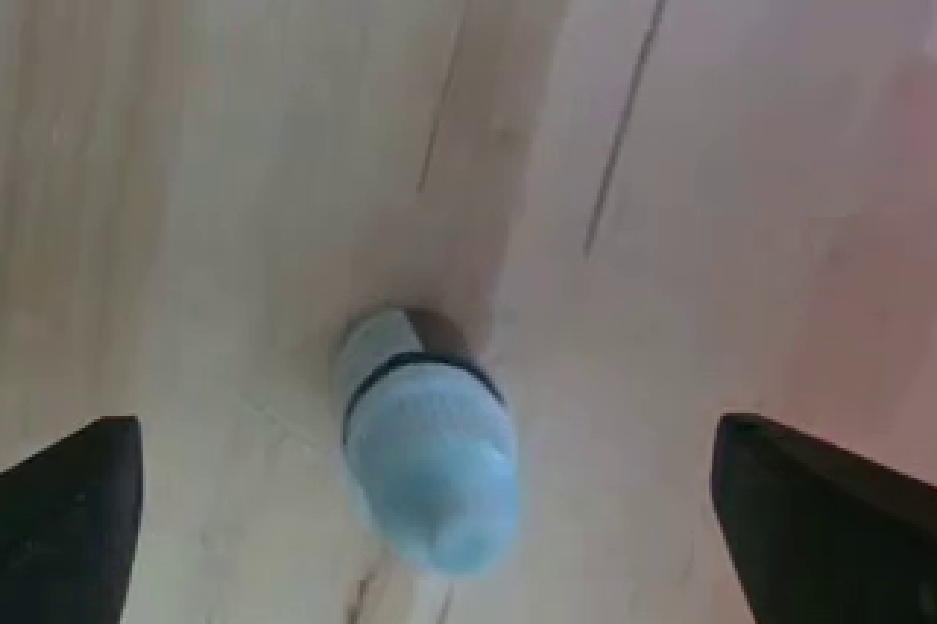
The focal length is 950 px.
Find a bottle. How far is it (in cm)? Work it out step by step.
Position in the image: (428, 429)
Opposite edges: (352, 480), (504, 404)
Size in pixels = sqrt((504 - 352)^2 + (480 - 404)^2) = 170 px
Actual size ≈ 1.8 cm
Distance from the camera = focal length * actual size / size in pixels = 950 * 1.8 / 170 = 10.1 cm
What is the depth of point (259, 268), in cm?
12.1
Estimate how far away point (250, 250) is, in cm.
12.0
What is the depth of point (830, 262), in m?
0.127
